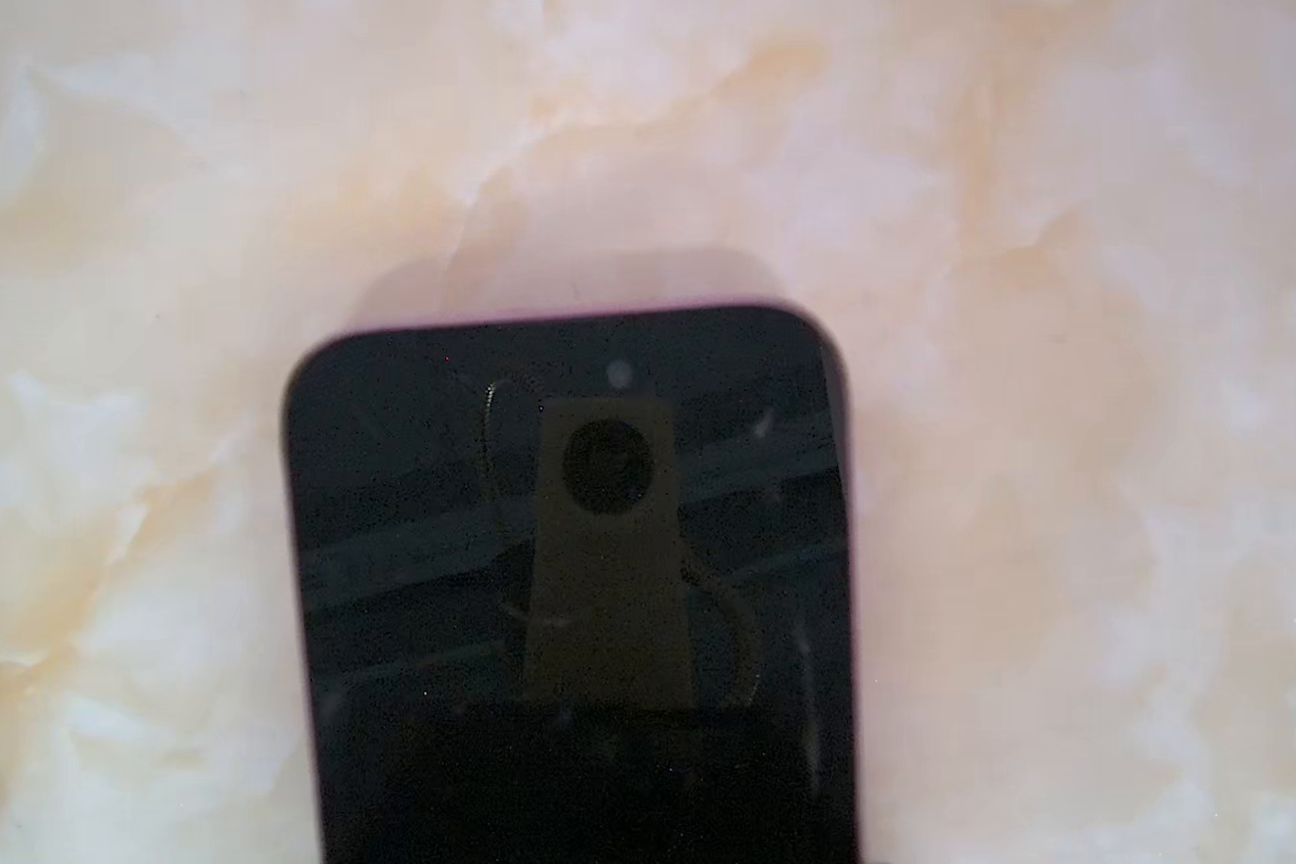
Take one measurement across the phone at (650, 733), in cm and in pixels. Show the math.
Real size ≈ 6.9 cm
Endpoints: (316, 745), (854, 727)
Apparent size = sqrt((854 - 316)^2 + (745 - 727)^2) = 538 px
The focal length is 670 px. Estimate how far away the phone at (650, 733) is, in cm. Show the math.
Distance from the camera = focal length * real size / apparent size = 670 * 6.9 / 538 = 8.6 cm
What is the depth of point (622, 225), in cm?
9.2
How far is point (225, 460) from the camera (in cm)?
9.4
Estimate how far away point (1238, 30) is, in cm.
9.0
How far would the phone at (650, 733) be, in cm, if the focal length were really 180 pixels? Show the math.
Distance from the camera = focal length * real size / apparent size = 180 * 6.9 / 538 = 2.3 cm
